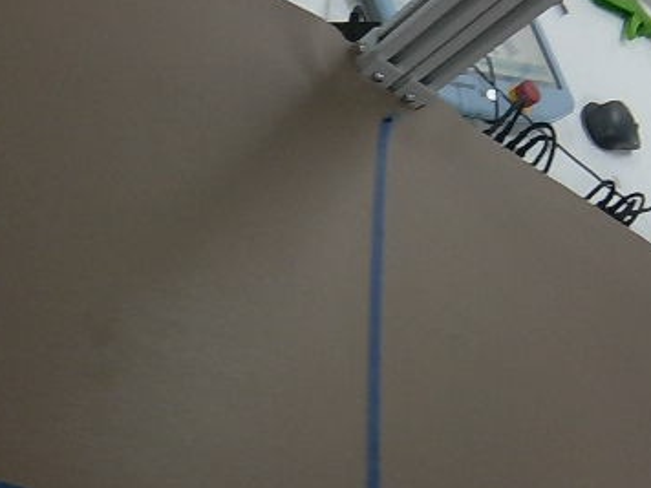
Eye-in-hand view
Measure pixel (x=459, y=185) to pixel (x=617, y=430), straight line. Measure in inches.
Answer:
7.7 inches.
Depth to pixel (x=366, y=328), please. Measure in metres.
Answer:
0.494 metres.
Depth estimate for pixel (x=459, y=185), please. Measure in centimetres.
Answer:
59.2 centimetres.
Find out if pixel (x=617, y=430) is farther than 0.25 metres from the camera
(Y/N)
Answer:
Y.
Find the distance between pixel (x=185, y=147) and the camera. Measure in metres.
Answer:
0.473 metres.
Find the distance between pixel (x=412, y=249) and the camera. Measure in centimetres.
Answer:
54.2 centimetres.
